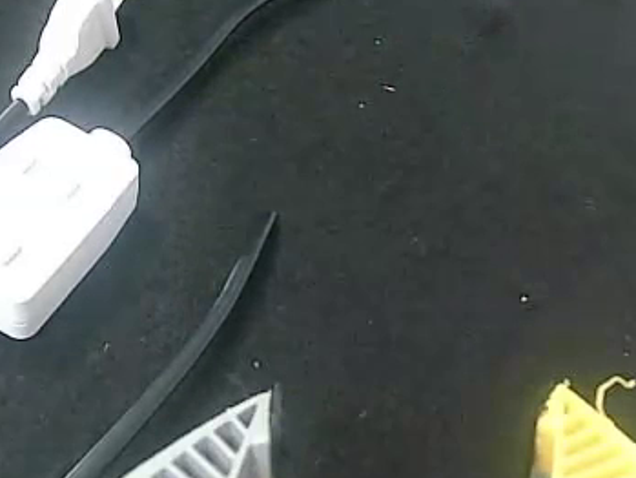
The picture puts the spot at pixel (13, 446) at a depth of 0.180 meters.
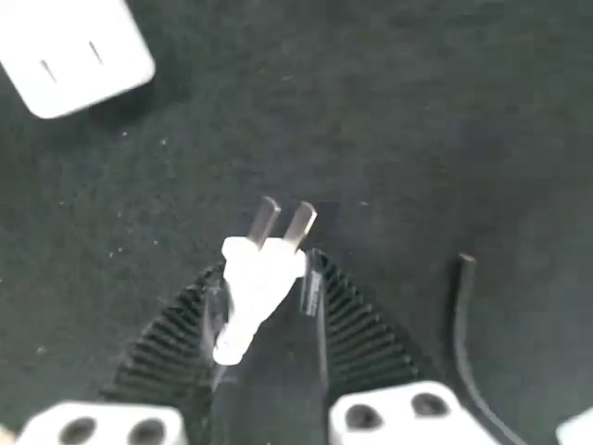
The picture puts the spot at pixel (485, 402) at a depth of 0.193 meters.
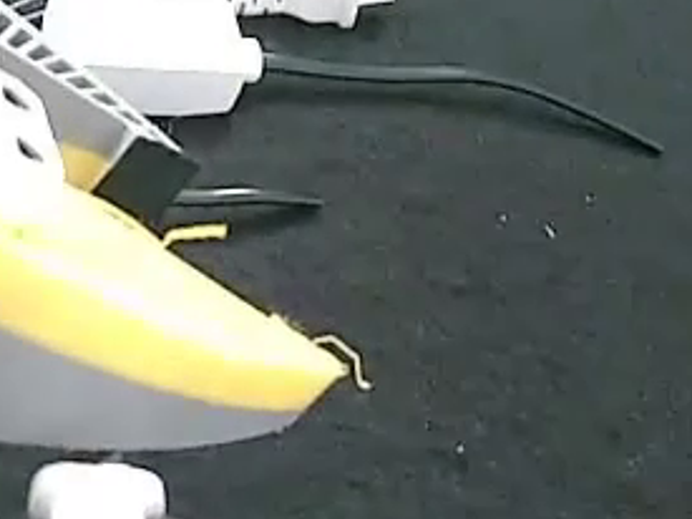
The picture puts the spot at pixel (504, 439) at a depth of 0.264 meters.
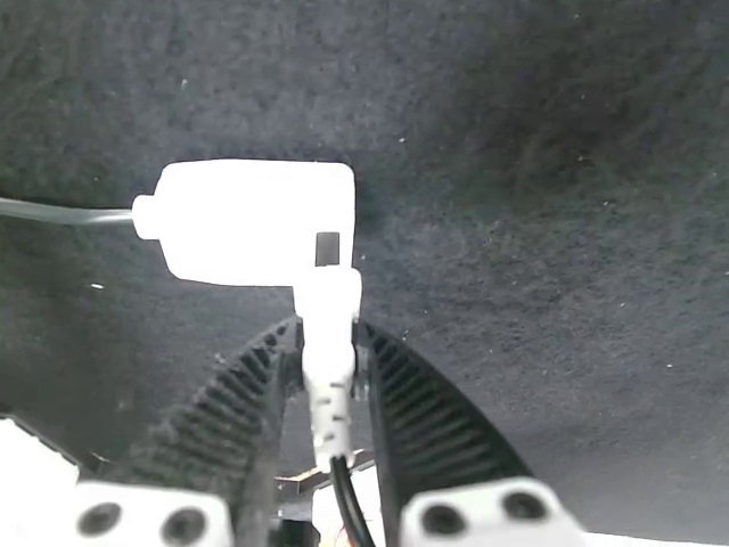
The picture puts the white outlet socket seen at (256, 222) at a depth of 0.136 meters.
